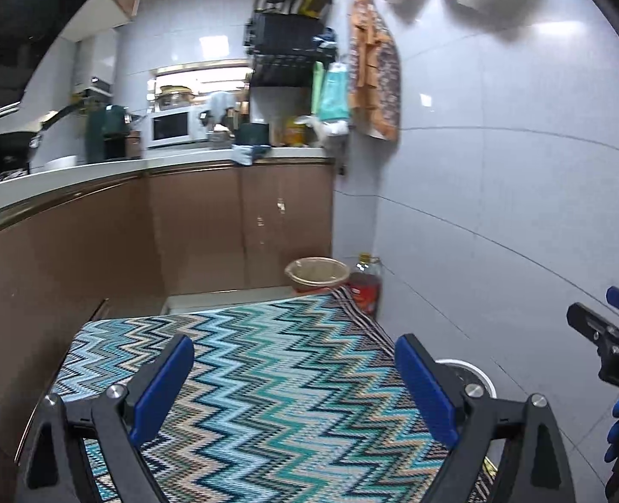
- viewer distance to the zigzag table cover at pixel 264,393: 32 cm.
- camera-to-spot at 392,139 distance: 95 cm.
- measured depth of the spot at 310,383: 34 cm.
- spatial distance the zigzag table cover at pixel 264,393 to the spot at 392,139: 98 cm.
